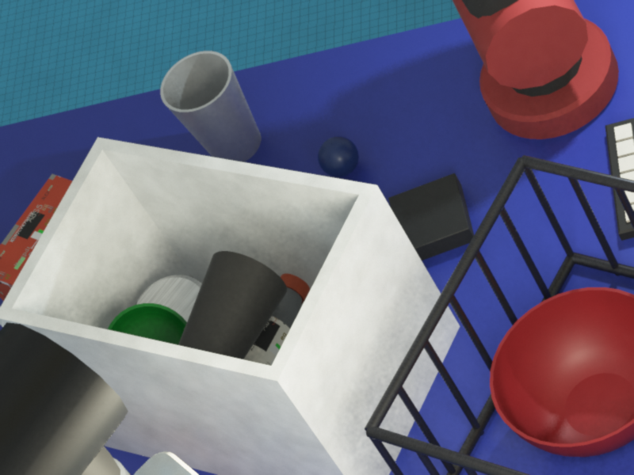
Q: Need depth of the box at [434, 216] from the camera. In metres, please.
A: 2.38
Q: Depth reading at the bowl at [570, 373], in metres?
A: 2.23
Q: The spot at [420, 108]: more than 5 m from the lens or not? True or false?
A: False.
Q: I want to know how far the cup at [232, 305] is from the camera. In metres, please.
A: 2.22
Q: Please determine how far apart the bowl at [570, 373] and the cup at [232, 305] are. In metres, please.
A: 0.30
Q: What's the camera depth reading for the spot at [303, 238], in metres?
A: 2.28
